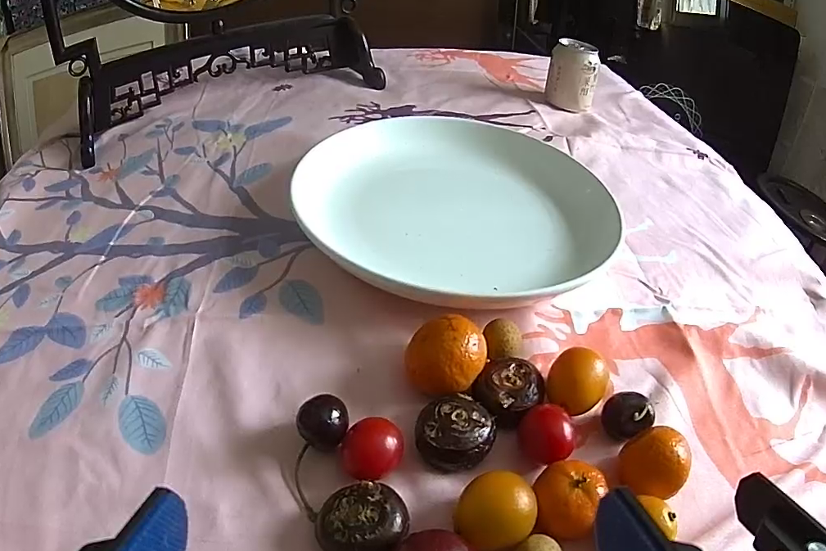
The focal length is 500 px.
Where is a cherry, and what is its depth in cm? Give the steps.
Location: (322, 421)
Edges: (310, 445), (334, 396)
Apparent size = √((334 - 310)² + (445 - 396)²) = 55 px
Physical size ≈ 2.7 cm
Distance from the camera = focal length × physical size / apparent size = 500 × 2.7 / 55 = 24.5 cm
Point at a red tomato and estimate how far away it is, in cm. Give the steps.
Location: (372, 447)
Edges: (347, 473), (395, 425)
Apparent size = √((395 - 347)² + (473 - 425)²) = 68 px
Physical size ≈ 3.2 cm
Distance from the camera = focal length × physical size / apparent size = 500 × 3.2 / 68 = 23.5 cm
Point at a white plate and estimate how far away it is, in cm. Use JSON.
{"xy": [585, 200], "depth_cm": 38.8}
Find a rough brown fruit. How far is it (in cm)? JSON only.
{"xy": [363, 523], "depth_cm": 20.7}
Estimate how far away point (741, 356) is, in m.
0.298
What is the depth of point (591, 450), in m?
0.256
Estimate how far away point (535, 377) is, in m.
0.267
